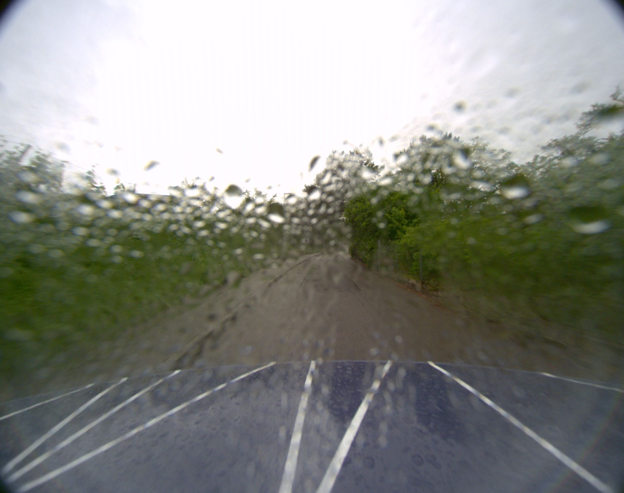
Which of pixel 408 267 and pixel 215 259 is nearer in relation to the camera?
pixel 408 267

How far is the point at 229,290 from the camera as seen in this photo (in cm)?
778

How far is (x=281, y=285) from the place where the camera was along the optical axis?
949cm

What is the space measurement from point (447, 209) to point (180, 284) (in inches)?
409

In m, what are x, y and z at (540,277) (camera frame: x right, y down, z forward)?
(3.69, 0.50, 3.63)

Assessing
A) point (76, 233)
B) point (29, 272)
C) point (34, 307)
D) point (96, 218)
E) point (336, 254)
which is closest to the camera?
point (34, 307)

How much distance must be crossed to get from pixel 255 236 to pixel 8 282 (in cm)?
1654

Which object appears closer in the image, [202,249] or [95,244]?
[95,244]

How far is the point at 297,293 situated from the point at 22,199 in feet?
24.0

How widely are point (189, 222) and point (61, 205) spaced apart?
436 cm

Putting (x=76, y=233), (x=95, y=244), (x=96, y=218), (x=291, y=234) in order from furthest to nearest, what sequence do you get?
(x=291, y=234)
(x=96, y=218)
(x=95, y=244)
(x=76, y=233)

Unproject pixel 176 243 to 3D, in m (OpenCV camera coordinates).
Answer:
(-5.40, -0.14, 9.11)

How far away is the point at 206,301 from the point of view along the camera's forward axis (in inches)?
247

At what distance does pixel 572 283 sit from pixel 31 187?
11798mm

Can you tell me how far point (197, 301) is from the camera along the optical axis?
599 centimetres

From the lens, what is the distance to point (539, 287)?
3891mm

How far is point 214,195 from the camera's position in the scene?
21.1m

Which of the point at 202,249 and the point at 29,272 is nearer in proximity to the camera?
the point at 29,272

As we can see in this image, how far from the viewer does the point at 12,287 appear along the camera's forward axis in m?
3.44

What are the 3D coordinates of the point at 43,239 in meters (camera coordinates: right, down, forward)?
(-5.74, -0.15, 4.92)

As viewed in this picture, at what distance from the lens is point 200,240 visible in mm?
11327

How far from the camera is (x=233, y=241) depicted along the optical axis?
1531 centimetres

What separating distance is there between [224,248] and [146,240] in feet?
15.0
